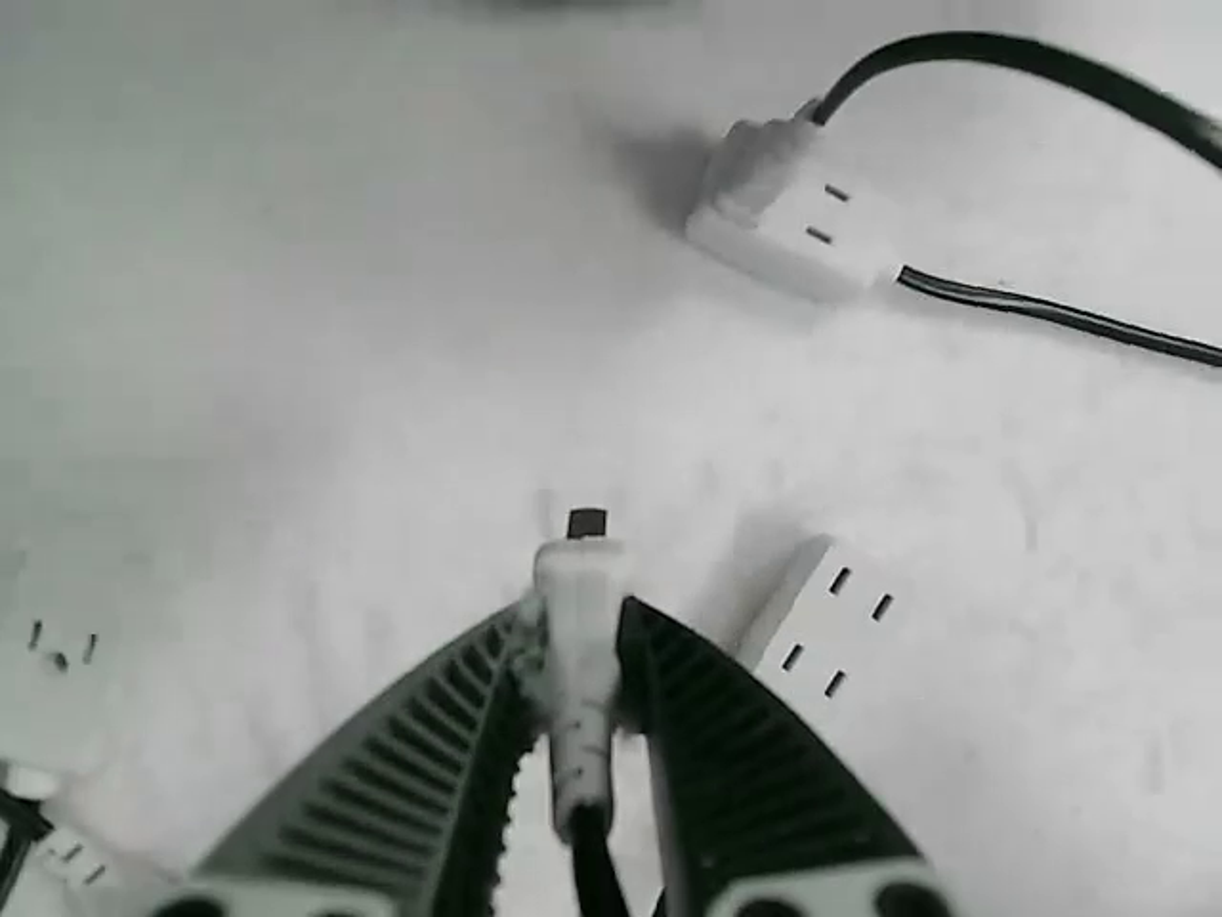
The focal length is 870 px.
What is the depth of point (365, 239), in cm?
20.6
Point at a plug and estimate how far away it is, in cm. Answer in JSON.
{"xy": [783, 211], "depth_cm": 20.6}
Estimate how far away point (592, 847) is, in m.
0.101
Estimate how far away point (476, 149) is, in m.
0.206
